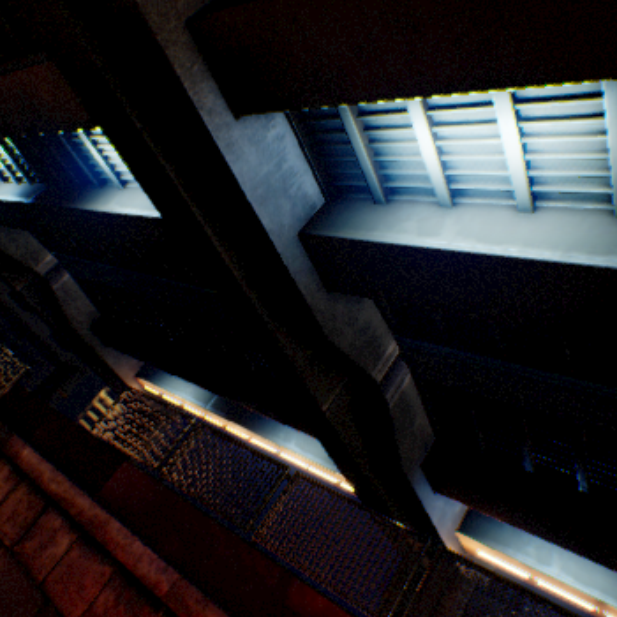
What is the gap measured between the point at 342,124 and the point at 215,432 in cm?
708

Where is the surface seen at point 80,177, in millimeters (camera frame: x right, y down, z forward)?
(-9811, -5675, 23738)

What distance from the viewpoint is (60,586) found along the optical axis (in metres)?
8.76

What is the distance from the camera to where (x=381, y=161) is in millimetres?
12853

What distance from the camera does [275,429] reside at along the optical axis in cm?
3242

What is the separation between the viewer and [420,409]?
20.4m

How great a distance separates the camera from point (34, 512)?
33.3ft

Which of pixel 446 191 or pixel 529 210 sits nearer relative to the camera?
pixel 529 210

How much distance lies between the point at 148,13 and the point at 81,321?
30.8 metres

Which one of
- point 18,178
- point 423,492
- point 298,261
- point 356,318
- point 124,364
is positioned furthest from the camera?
point 124,364

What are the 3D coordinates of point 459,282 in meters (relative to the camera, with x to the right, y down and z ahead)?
(3.18, -0.57, 12.08)

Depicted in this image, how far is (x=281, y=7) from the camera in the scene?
9.38 m

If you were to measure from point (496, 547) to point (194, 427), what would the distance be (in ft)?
58.5

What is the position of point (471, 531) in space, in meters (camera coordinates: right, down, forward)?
(6.82, 9.33, 24.18)

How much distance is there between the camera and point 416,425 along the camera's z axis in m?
20.4

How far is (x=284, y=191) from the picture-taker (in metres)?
13.6

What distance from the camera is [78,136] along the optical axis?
21176 millimetres

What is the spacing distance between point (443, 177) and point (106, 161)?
14.1 meters

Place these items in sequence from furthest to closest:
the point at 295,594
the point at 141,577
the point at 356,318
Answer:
1. the point at 356,318
2. the point at 141,577
3. the point at 295,594

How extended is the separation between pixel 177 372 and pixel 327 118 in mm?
23327

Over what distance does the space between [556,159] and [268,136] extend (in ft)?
20.1

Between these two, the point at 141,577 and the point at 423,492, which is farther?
the point at 423,492

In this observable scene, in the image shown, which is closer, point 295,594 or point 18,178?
point 295,594
